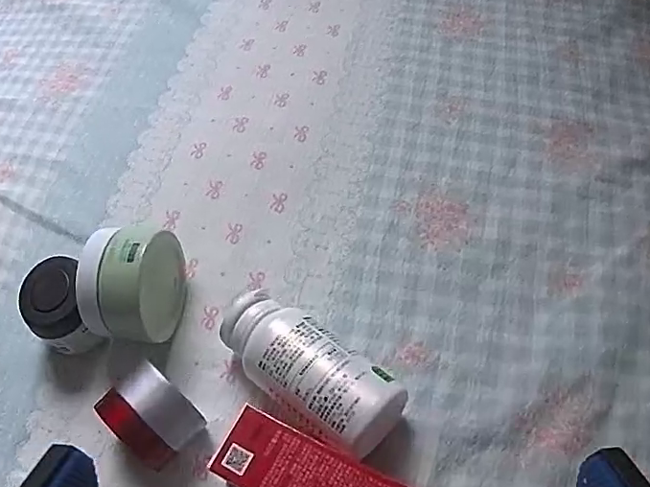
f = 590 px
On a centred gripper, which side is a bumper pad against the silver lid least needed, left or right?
right
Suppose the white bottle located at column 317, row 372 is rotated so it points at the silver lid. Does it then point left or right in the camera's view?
left
